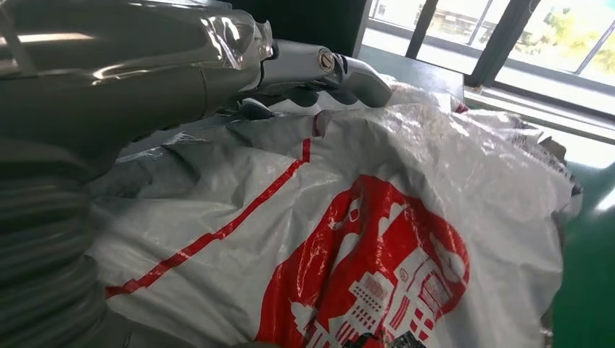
depth of the surface at (262, 17): 28.5 cm.
viewer distance to the surface at (305, 19): 27.1 cm.
